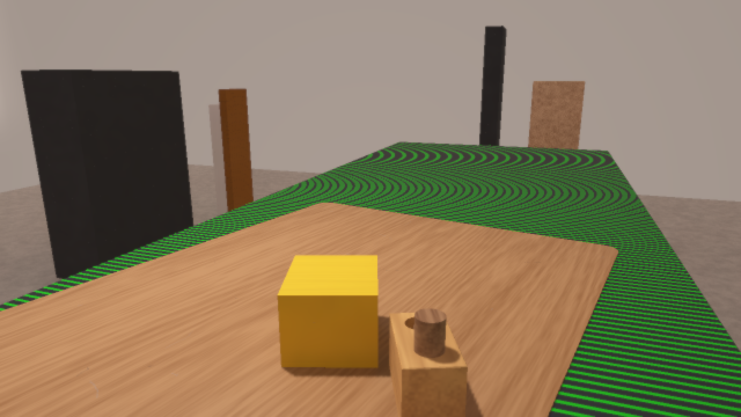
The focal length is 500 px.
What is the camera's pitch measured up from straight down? 75°
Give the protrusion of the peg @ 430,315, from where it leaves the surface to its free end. 0.020 m
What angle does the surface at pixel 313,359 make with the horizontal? 90°
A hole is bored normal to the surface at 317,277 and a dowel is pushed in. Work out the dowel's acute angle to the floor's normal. 0°
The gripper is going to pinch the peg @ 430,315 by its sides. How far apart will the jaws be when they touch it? 0.017 m
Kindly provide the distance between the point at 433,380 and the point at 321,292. 0.090 m
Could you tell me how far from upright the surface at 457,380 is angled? 0°
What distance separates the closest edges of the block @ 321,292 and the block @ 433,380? 0.007 m
